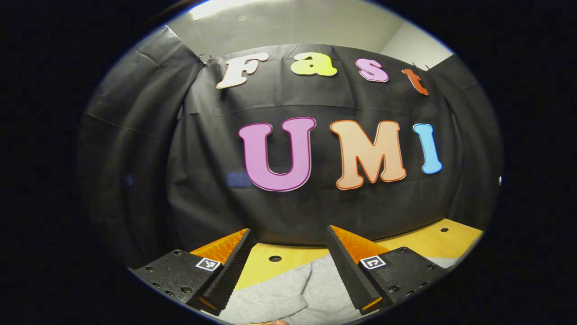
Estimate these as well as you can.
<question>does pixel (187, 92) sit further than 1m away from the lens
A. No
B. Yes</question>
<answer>A</answer>
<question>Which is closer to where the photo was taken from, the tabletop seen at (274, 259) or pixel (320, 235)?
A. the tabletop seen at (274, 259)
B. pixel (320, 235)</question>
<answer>A</answer>
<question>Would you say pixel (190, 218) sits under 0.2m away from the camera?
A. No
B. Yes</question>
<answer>A</answer>
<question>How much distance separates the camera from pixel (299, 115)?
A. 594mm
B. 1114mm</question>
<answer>A</answer>
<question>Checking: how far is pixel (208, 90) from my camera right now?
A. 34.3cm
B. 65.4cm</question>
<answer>B</answer>
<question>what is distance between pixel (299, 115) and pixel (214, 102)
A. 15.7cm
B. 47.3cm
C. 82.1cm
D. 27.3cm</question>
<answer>B</answer>
